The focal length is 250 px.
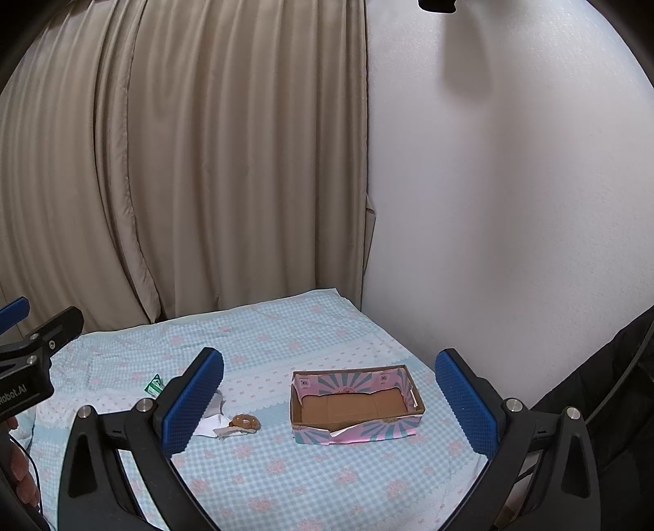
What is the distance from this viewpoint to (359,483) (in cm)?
44.9

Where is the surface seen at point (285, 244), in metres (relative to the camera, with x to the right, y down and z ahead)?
(-0.203, -0.152, 1.197)

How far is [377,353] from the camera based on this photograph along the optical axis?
90.3cm

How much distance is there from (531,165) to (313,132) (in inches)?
33.36

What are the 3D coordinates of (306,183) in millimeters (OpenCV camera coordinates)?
(-93, -417, 1080)

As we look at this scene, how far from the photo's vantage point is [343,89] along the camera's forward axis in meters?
0.878

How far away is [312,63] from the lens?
0.785 metres

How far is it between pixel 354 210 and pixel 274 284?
1.785ft

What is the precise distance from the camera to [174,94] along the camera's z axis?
712mm

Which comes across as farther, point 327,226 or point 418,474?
point 327,226

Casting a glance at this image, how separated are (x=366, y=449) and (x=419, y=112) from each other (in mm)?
1101

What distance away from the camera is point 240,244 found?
1.119 metres

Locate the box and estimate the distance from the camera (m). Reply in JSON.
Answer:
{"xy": [356, 402], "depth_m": 0.681}

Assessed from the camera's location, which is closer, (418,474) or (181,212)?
(418,474)

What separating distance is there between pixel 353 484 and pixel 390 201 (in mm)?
1041

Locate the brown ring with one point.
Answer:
(244,421)

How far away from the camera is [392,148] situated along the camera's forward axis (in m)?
0.942

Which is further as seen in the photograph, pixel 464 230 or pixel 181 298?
pixel 181 298

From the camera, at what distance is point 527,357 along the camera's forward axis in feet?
1.804
